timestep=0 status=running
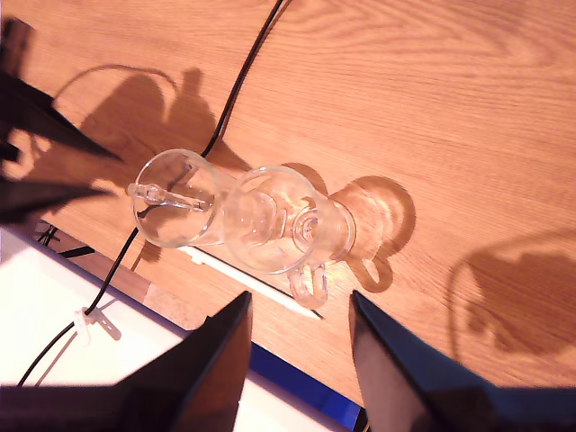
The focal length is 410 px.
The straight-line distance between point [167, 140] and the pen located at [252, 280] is 6.4 in.
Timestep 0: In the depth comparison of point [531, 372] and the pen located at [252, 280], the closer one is point [531, 372].
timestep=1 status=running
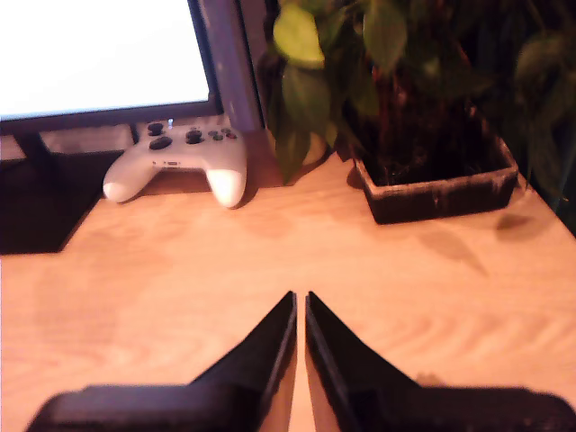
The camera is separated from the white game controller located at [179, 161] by 16.6 in.
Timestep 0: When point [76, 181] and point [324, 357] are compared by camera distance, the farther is point [76, 181].
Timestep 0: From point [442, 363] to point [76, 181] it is 17.3 in.
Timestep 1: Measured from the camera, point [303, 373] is 10.3 in away.
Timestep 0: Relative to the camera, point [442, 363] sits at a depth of 3.4 in.
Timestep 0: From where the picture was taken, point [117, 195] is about 16.3 in away.
